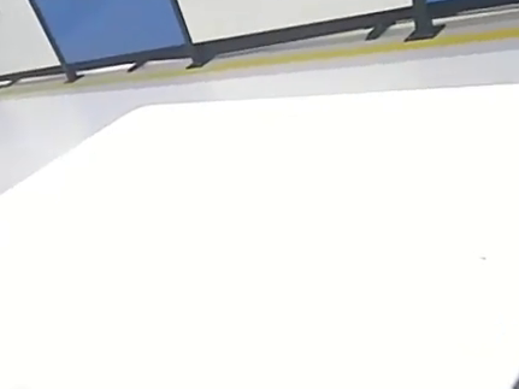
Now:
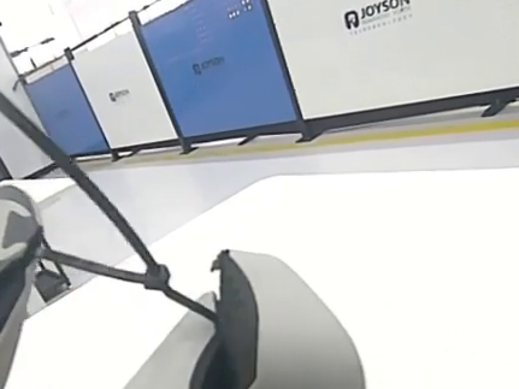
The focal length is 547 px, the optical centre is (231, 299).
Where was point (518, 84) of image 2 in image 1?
[397, 6]
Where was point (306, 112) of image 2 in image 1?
[195, 35]
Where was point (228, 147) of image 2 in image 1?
[115, 74]
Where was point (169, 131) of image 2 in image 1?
[50, 57]
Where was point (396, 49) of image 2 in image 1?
out of view
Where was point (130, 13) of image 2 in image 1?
out of view
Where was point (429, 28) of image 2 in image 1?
out of view
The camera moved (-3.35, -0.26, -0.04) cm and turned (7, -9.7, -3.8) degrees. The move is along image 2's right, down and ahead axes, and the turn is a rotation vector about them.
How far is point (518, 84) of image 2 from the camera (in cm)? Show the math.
Match in image 1: (397, 6)
Lens distortion: small
With the camera's turn undone = (397, 6) rotated by (-7, 9.7, 3.8) degrees = (510, 85)
Parallax in x = 510 − 518 = -8 px, too small to triangulate
Depth ≈ 226.3 cm
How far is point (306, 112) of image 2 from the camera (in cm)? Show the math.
Match in image 1: (195, 35)
Lens distortion: small
With the camera's turn undone = (195, 35) rotated by (-7, 9.7, 3.8) degrees = (302, 113)
Parallax in x = 302 − 306 = -4 px, too small to triangulate
Depth ≈ 314.8 cm
